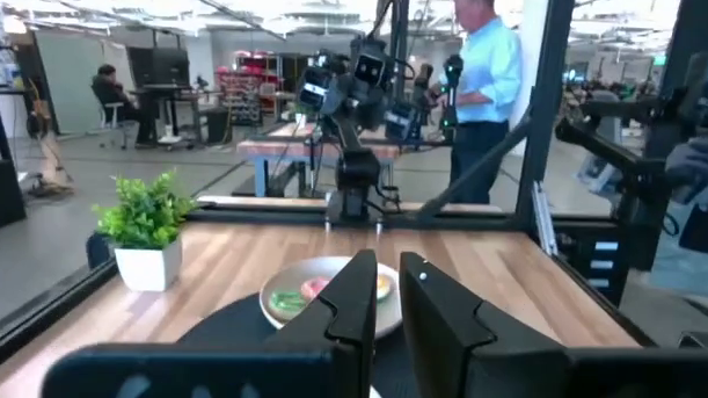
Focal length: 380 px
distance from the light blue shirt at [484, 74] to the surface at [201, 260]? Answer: 1.49 m
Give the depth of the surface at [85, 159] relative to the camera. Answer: 3.99 m
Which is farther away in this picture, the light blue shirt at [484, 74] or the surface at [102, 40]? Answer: the surface at [102, 40]
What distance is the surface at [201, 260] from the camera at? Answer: 0.64 m
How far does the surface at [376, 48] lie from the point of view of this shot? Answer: 0.61 m
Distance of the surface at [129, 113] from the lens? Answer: 4.01 m
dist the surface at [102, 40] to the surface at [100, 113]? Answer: 0.72 m
